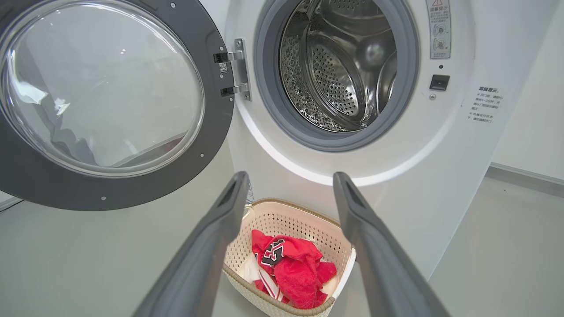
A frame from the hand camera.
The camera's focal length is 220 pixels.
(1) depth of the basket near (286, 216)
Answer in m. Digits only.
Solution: 0.582
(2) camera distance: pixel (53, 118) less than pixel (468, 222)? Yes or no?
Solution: Yes
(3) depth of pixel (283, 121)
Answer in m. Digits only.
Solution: 0.504
